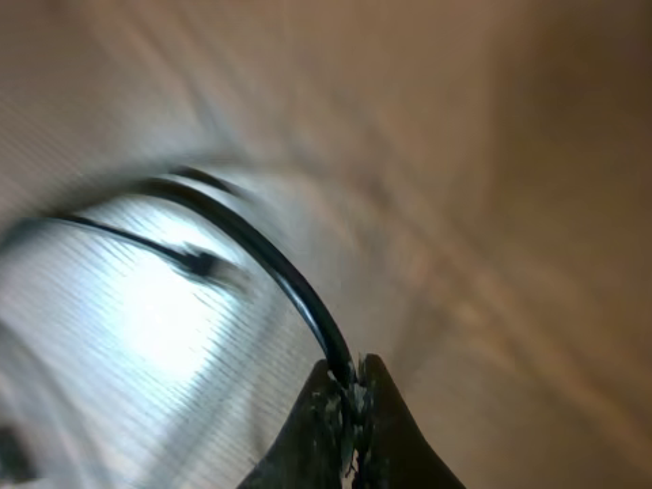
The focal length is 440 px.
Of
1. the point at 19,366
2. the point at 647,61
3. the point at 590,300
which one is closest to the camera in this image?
the point at 647,61

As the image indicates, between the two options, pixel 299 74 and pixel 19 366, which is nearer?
pixel 299 74

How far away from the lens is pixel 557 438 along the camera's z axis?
239mm

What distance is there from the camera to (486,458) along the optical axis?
24.4 centimetres

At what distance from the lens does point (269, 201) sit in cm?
22.0

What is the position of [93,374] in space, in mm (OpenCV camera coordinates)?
(-131, 73, 251)

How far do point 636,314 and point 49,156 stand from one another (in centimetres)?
30.8

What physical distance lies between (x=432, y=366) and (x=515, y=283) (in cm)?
6.1

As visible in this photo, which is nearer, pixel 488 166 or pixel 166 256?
pixel 488 166

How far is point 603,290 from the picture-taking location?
0.714 feet

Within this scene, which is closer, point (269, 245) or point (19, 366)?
point (269, 245)

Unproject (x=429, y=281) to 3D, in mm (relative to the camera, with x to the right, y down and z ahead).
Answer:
(53, 19, 223)

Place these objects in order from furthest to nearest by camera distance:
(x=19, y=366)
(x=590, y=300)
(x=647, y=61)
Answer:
(x=19, y=366) > (x=590, y=300) > (x=647, y=61)

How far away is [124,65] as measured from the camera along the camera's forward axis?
8.27 inches

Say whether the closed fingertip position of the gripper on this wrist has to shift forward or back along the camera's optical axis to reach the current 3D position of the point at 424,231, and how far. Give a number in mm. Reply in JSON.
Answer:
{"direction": "forward", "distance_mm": 123}

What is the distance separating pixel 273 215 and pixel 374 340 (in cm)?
8.4

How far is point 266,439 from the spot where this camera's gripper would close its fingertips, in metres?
0.18

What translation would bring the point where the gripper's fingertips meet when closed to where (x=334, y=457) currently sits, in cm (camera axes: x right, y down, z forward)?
(-0.1, -0.5, -3.5)

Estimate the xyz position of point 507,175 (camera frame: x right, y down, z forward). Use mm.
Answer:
(87, -33, 208)

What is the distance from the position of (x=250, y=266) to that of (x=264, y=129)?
0.228 ft

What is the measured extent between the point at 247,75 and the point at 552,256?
0.564 ft

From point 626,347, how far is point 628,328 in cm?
1.1

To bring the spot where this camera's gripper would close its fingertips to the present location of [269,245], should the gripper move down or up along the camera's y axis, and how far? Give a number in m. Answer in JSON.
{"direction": "up", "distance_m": 0.034}

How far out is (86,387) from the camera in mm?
253

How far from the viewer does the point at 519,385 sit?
0.23 metres

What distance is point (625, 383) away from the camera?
22.8 centimetres

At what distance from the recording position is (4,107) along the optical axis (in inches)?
8.62
